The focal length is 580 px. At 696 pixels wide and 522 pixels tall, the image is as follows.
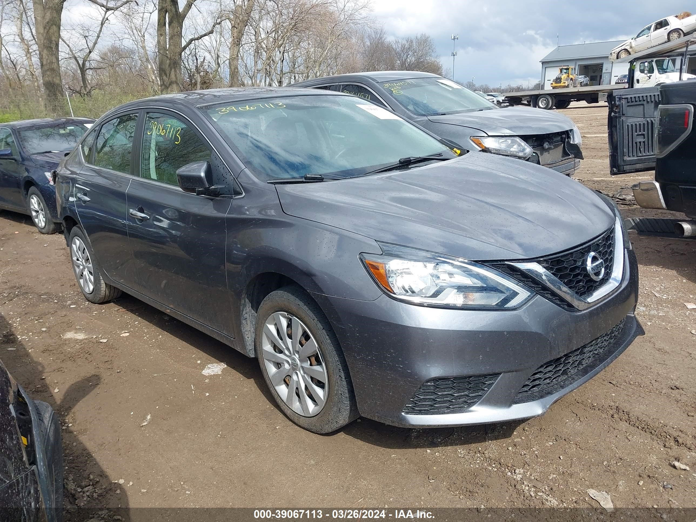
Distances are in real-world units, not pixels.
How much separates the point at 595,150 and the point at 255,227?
1161 centimetres

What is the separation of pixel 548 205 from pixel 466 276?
0.83 metres

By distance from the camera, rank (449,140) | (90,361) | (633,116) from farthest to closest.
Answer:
(449,140)
(633,116)
(90,361)

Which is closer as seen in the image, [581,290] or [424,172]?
[581,290]

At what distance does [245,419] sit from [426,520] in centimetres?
125

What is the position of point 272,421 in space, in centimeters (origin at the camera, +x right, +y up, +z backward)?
(-42, -90, -321)

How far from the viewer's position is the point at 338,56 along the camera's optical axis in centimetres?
3195

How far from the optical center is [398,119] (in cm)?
430

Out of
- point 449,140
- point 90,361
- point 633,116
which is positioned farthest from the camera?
point 449,140

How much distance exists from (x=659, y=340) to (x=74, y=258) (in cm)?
485

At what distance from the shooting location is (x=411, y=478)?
2.66 metres

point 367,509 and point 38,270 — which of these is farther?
point 38,270

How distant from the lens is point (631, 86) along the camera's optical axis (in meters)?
8.85

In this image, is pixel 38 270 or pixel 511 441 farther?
pixel 38 270

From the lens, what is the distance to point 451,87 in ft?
26.4

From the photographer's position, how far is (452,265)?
2.45 metres

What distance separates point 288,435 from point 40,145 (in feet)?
25.3

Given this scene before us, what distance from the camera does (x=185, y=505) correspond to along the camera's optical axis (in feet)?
8.58

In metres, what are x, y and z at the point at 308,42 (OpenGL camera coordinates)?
(-1.85, 10.30, -27.11)

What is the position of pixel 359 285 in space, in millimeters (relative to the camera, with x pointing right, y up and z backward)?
(49, -109, -2504)

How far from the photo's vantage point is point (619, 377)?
3.37 meters

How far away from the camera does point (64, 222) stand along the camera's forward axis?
5277 millimetres

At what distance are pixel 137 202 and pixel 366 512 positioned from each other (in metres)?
2.56
